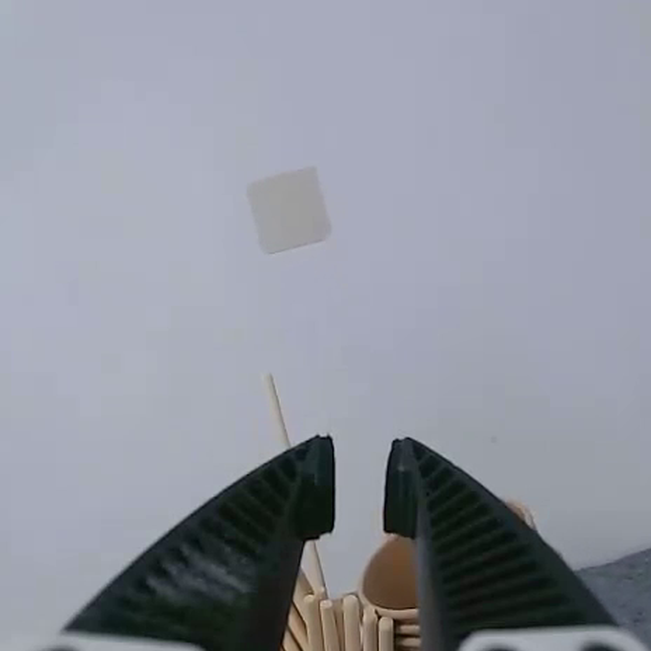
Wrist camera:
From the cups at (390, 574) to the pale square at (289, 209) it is 31.1 cm.
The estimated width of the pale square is 5.6 cm.
